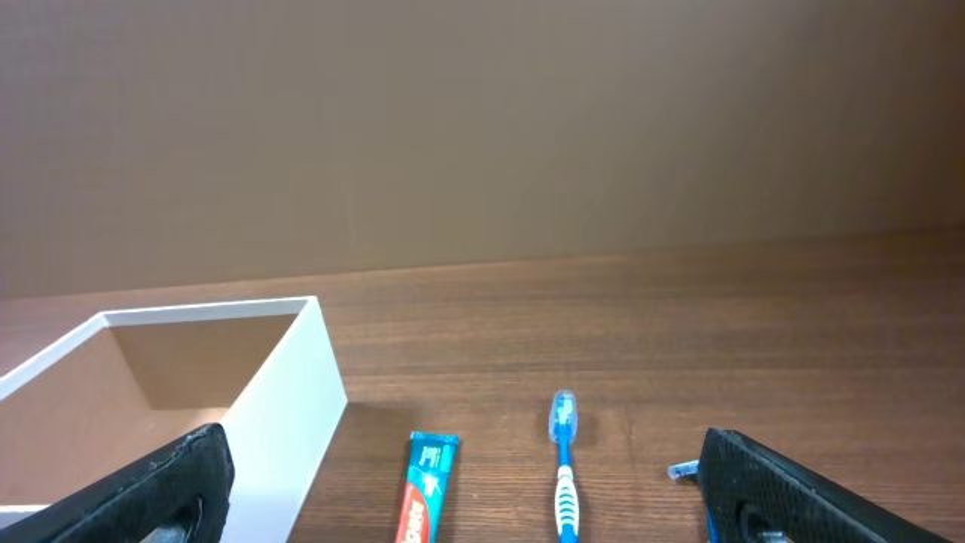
Is the blue razor located at [682, 474] to the right or left of the gripper in the image?
right
In the image, does the gripper appear to the left of the toothpaste tube located at [425, 486]? Return a boolean.
false
is the blue toothbrush located at [563, 471] close enough for the fingertips if they can only reach 20 inches? Return a boolean.
true
Which vertical direction in the frame moves the gripper away from the blue razor located at [682, 474]?
up
